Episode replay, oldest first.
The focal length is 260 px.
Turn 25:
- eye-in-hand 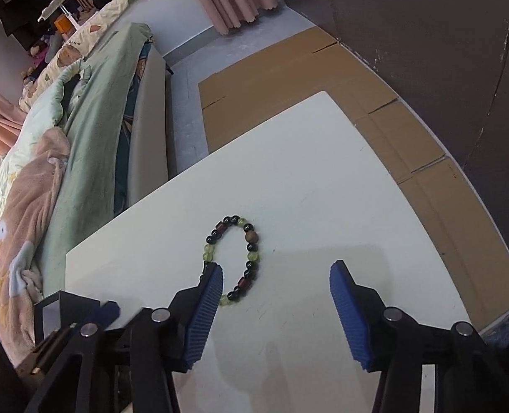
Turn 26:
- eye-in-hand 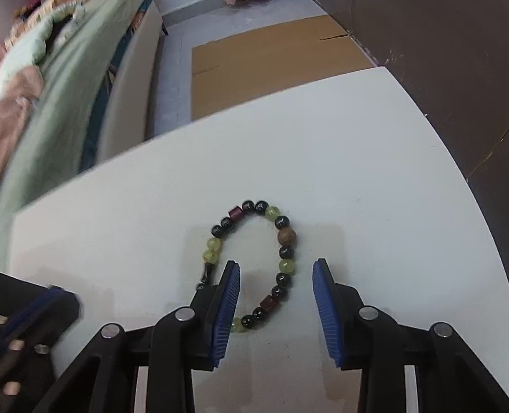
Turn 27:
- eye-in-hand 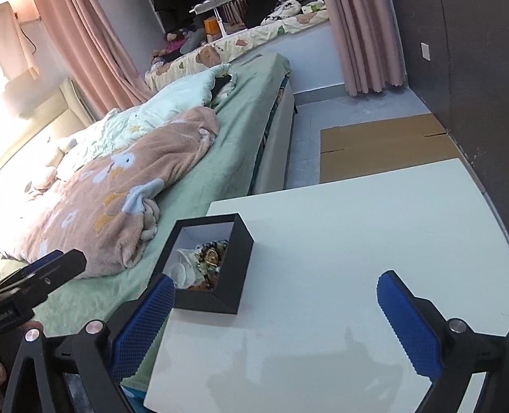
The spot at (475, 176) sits 73.8 cm from the camera.
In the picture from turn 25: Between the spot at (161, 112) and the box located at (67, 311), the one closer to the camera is the box located at (67, 311).
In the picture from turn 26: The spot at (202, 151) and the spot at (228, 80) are 82.4 cm apart.
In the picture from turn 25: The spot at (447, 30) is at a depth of 30.9 cm.
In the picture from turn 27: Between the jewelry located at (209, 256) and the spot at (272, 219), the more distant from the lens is the spot at (272, 219).
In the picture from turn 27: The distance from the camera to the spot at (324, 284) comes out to 27.9 cm.
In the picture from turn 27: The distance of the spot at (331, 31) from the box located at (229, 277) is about 170.1 cm.
